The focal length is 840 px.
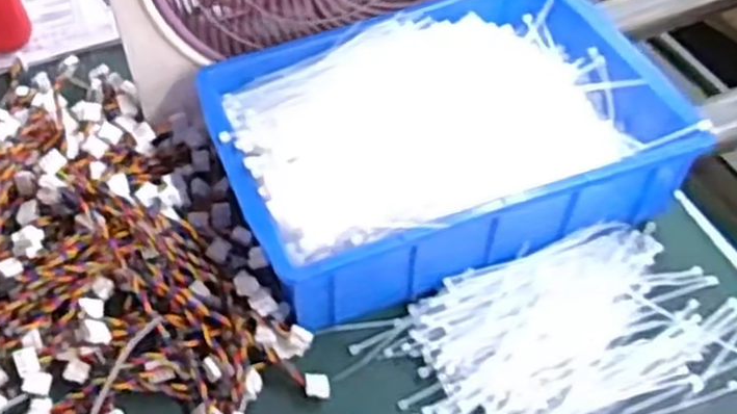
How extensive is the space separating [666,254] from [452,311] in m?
0.158

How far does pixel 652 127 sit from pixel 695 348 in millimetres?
151

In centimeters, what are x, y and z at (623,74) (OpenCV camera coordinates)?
(17.4, -9.4, 62.5)

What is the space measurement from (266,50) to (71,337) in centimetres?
25.5

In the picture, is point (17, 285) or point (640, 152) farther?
point (640, 152)

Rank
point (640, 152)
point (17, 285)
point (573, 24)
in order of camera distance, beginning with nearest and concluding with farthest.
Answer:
1. point (17, 285)
2. point (640, 152)
3. point (573, 24)

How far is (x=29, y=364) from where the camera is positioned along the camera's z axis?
523mm

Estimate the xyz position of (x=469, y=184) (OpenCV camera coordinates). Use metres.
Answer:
(0.065, -0.016, 0.583)

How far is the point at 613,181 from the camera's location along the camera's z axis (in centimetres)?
58.0

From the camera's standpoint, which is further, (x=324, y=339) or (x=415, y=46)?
(x=415, y=46)

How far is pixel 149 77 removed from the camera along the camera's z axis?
62.4cm

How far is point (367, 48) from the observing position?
0.621 metres

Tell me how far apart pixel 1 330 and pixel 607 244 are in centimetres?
41.7

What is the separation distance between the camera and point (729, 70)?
5.599ft

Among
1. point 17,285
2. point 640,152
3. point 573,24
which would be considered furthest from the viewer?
point 573,24

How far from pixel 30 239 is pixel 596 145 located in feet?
1.313

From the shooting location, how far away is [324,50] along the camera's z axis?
630 millimetres

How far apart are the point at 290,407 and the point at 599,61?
33.1cm

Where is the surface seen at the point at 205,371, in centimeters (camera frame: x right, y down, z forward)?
(-10.6, 10.6, 53.2)

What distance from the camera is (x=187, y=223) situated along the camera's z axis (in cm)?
58.1

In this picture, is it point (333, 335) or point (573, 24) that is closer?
point (333, 335)

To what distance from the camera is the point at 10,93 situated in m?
0.692

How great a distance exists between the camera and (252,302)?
0.550 meters
